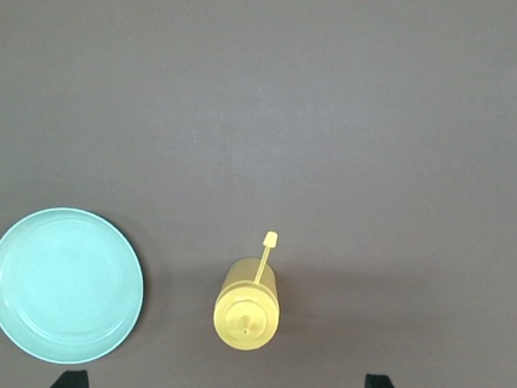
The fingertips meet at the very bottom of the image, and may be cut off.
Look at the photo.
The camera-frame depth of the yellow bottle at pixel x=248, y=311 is 43.2 centimetres.
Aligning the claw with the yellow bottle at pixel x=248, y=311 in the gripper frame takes 0.1 centimetres right and 5.9 centimetres down.
